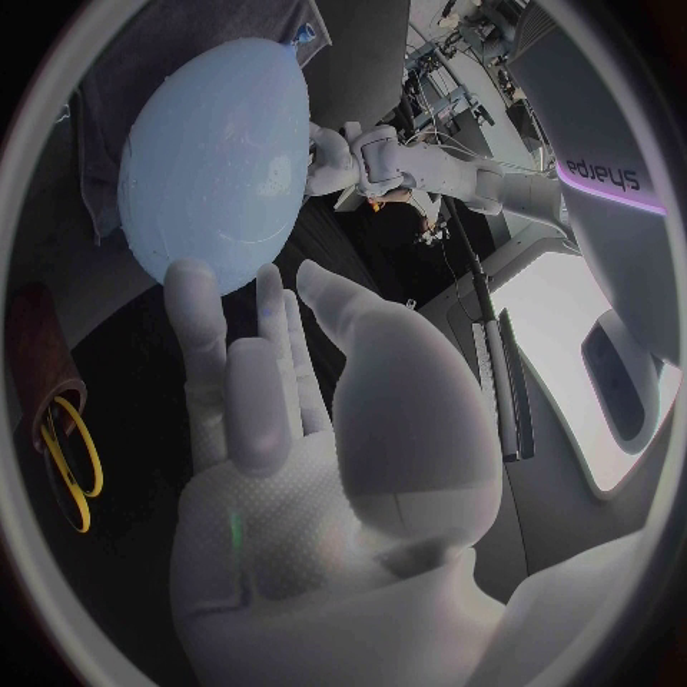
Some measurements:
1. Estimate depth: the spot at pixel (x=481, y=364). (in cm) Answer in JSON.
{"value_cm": 50.0}
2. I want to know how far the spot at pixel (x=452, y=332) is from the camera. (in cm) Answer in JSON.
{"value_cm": 220.5}
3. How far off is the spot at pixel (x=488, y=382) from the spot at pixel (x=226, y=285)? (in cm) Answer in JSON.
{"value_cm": 64.9}
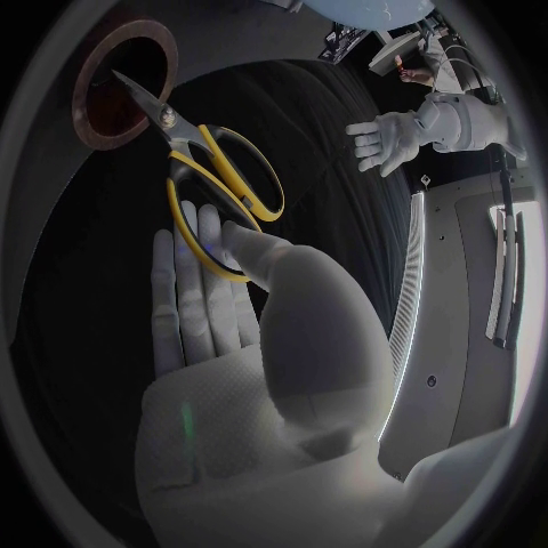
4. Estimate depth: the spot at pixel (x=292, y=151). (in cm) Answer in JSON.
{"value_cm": 66.7}
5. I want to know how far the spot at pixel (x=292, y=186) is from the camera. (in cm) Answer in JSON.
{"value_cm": 66.2}
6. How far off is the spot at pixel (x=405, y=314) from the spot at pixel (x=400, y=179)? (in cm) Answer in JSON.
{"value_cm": 160.6}
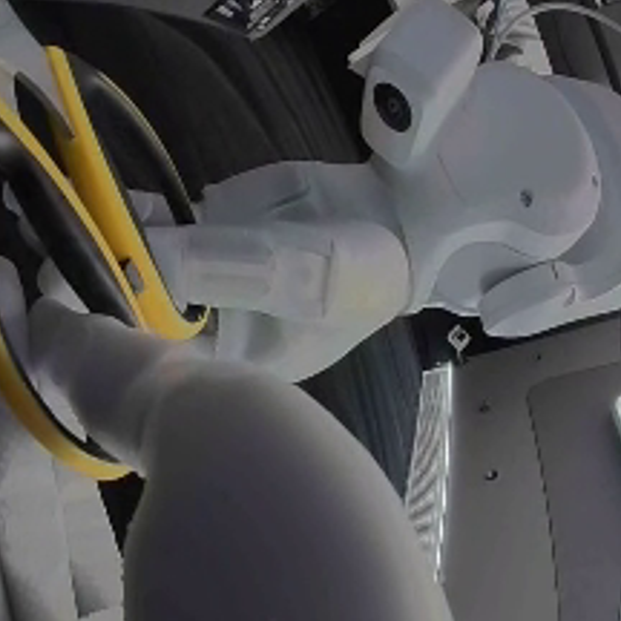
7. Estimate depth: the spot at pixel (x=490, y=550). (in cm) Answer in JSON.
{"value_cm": 166.6}
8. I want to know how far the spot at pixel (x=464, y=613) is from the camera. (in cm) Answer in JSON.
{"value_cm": 142.9}
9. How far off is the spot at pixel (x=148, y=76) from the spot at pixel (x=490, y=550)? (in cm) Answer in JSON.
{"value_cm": 199.3}
